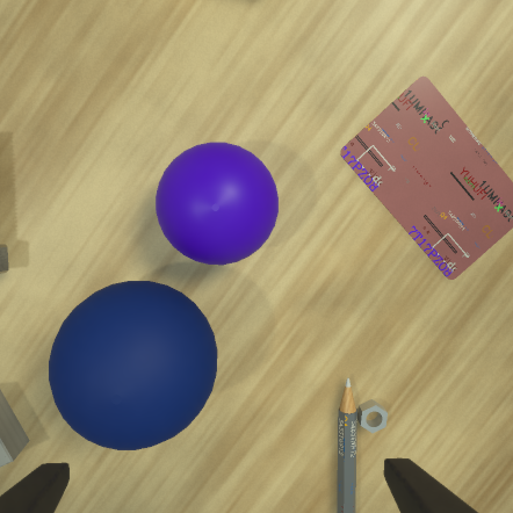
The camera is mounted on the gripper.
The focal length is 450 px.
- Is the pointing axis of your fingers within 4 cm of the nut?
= No.
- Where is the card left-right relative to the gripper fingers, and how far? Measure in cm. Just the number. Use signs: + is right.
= 10
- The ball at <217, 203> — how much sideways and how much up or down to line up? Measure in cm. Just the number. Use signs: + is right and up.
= (0, 6)
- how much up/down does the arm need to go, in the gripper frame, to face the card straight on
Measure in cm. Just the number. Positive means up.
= 7
